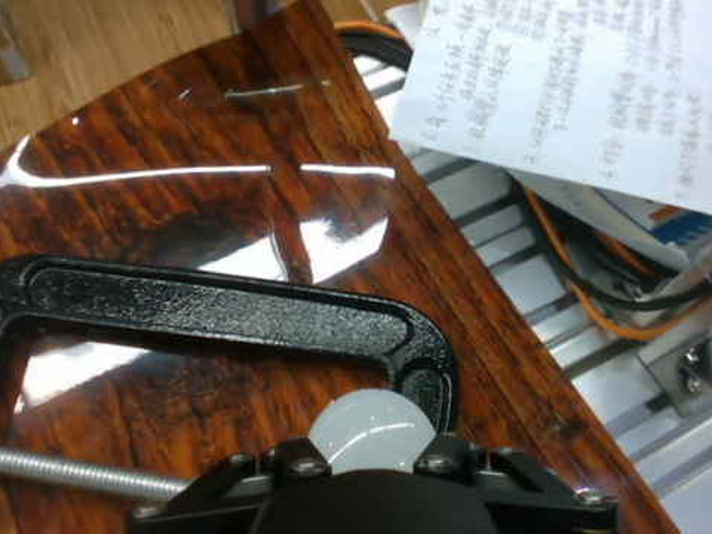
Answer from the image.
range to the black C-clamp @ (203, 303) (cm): 40.5
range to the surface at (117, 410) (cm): 38.9
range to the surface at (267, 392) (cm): 39.5
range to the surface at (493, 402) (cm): 39.5
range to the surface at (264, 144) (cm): 46.4
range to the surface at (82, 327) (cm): 40.2
